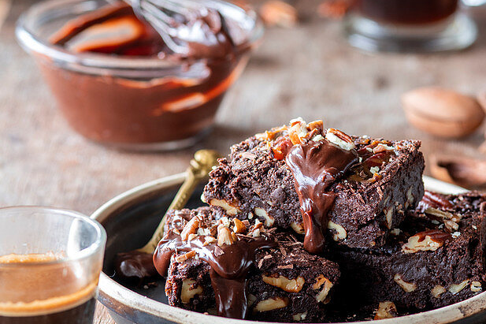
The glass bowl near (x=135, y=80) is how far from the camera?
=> The glass bowl near (x=135, y=80) sits about 841 millimeters away.
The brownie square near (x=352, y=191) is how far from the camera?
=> The brownie square near (x=352, y=191) sits about 673 millimeters away.
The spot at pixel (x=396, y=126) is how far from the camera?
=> The spot at pixel (x=396, y=126) sits about 917 millimeters away.
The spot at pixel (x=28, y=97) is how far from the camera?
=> The spot at pixel (x=28, y=97) sits about 957 millimeters away.
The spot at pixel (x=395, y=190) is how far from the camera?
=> The spot at pixel (x=395, y=190) sits about 682 millimeters away.
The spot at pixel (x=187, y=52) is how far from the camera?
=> The spot at pixel (x=187, y=52) sits about 857 millimeters away.
